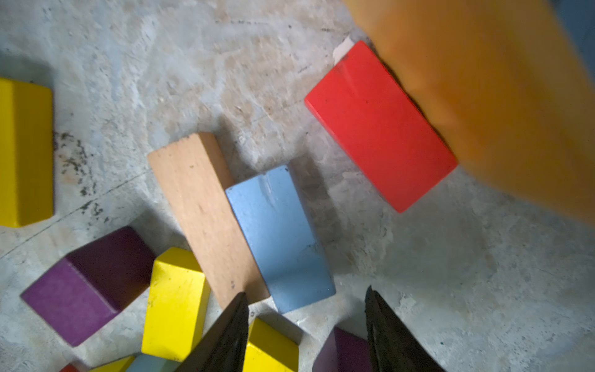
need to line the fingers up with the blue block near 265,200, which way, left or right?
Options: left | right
left

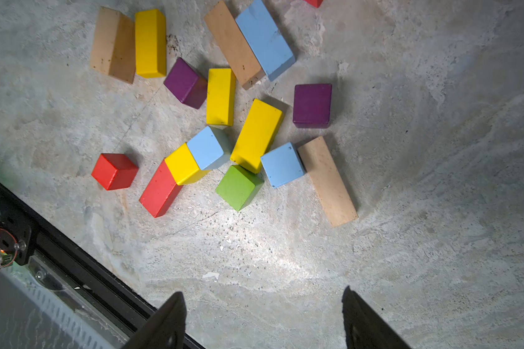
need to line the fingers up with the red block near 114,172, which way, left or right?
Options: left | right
left

